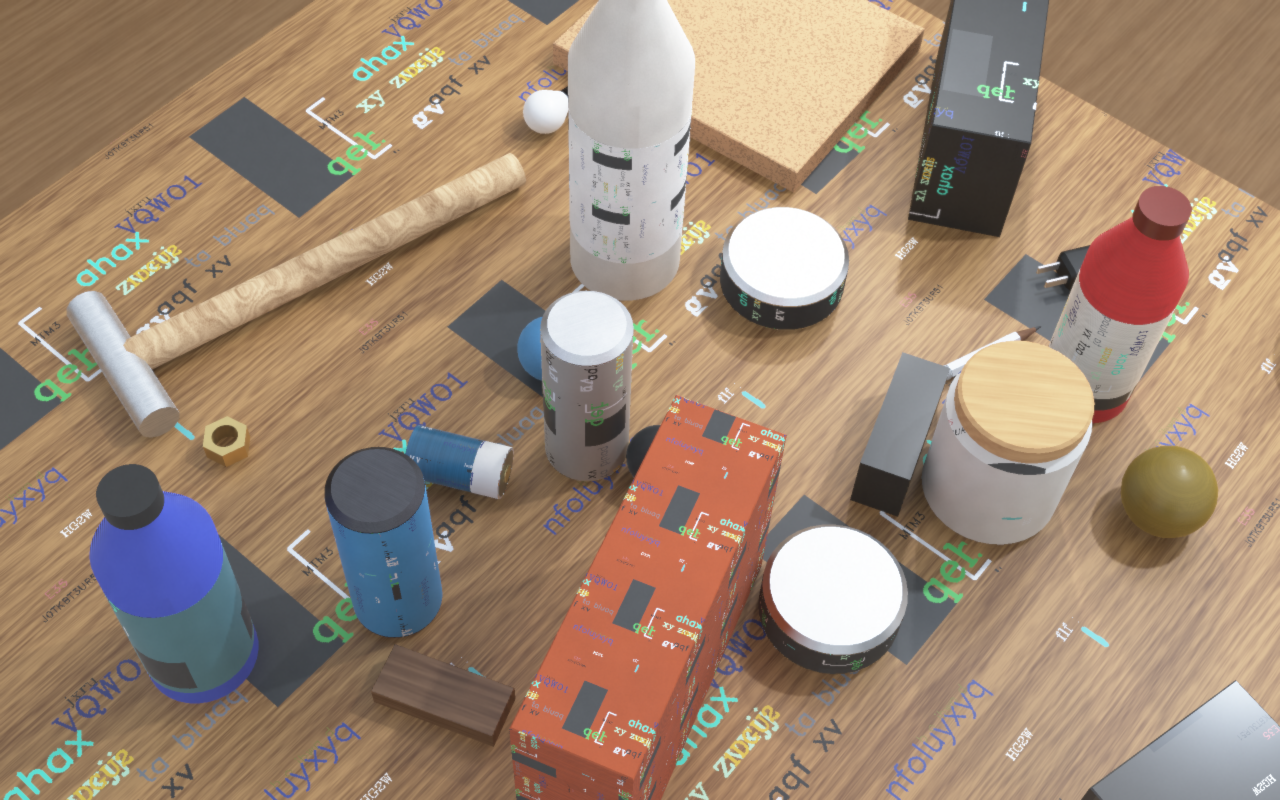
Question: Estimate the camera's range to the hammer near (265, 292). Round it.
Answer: ~105 centimetres

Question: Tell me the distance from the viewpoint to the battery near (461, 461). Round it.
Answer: ~98 centimetres

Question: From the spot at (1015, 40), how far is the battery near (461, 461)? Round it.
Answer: ~48 centimetres

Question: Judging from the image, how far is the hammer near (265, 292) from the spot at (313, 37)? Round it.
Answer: ~26 centimetres

